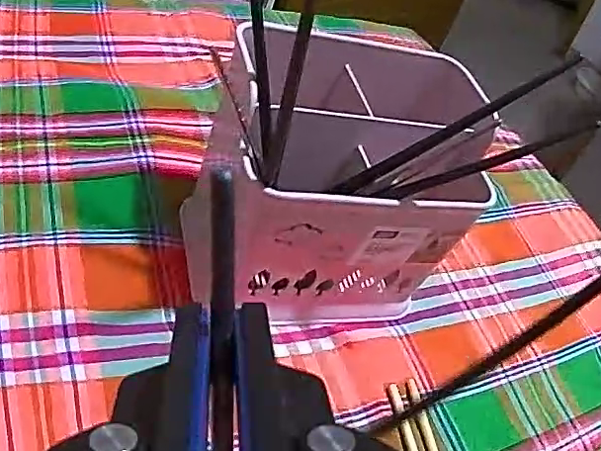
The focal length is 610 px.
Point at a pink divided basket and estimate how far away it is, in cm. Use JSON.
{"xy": [317, 255], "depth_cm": 31.8}
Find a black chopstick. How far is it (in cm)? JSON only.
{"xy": [284, 126], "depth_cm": 27.0}
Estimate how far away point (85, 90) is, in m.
0.45
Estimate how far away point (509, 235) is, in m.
0.46
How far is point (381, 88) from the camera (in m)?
0.36
